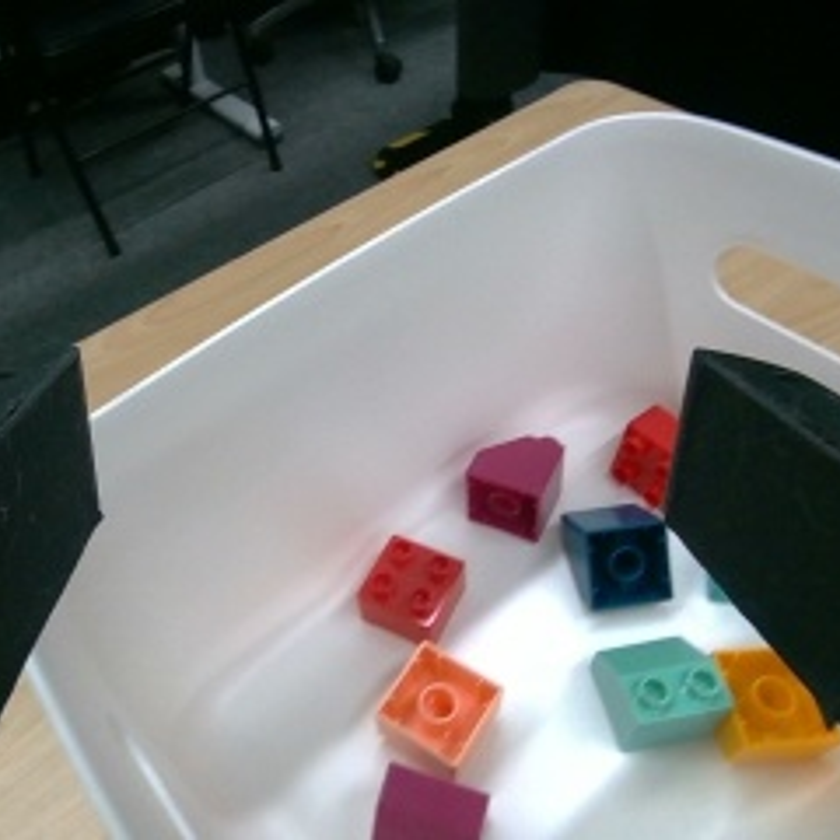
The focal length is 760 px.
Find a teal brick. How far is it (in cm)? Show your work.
Position in the image: (663, 687)
Edges: (606, 703), (726, 679)
Size in pixels = √((726 − 606)² + (703 − 679)²) = 122 px
Physical size ≈ 3.9 cm
Depth = focal length × physical size ÷ size in pixels = 760 × 3.9 ÷ 122 = 24.3 cm
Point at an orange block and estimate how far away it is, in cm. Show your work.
Position in the image: (435, 708)
Edges: (396, 681), (479, 733)
Size in pixels = √((479 − 396)² + (733 − 681)²) = 98 px
Physical size ≈ 3.2 cm
Depth = focal length × physical size ÷ size in pixels = 760 × 3.2 ÷ 98 = 24.8 cm
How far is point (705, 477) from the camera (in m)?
0.09
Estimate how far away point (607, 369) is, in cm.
33.0
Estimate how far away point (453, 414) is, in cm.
30.7
